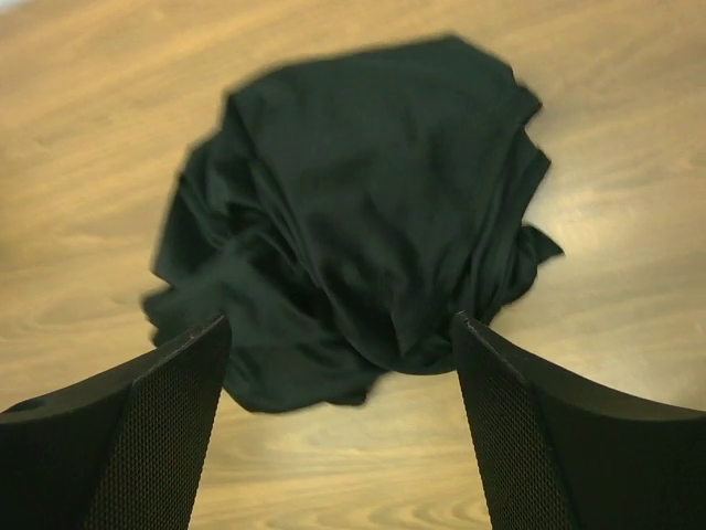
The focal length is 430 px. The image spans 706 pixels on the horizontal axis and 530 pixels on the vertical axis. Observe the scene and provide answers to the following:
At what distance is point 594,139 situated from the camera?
0.290 metres

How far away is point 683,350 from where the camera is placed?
27.9 cm

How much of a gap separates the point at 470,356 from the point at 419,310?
0.445 ft

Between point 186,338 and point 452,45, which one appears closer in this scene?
point 186,338

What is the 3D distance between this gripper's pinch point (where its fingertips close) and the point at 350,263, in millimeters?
115

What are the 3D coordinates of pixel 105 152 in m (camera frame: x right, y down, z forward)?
(-0.228, -0.104, 0.389)

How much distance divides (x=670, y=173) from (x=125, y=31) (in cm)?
44.9

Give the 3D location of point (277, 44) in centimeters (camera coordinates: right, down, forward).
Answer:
(-6.3, -17.9, 34.5)

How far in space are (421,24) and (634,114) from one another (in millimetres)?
160

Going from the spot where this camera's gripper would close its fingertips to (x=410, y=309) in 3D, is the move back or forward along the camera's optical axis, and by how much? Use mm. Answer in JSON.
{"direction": "forward", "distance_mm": 115}

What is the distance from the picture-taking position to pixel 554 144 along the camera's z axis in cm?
29.6

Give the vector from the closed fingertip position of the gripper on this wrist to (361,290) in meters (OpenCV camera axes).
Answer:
(0.009, -0.005, 0.119)

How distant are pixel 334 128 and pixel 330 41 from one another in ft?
0.342

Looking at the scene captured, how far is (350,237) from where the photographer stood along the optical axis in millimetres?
259

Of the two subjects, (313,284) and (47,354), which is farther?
(47,354)

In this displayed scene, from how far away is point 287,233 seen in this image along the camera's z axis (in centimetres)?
28.1

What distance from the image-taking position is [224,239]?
1.123ft

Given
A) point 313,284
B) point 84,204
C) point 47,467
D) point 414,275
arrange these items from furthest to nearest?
point 84,204, point 313,284, point 414,275, point 47,467

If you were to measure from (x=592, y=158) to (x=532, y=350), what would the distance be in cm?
13.7

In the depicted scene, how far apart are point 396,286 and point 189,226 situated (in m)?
0.188

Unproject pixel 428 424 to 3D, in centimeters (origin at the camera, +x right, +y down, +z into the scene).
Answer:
(5.4, 11.7, 32.2)

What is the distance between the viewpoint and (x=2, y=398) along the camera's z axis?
0.427m

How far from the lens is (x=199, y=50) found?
1.192 feet

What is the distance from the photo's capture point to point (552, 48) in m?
0.295

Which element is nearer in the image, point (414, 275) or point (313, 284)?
point (414, 275)

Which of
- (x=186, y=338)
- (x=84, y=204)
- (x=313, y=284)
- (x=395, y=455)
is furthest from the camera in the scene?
(x=84, y=204)

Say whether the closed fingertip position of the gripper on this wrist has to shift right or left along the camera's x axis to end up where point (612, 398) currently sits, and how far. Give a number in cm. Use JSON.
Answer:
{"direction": "right", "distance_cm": 5.3}
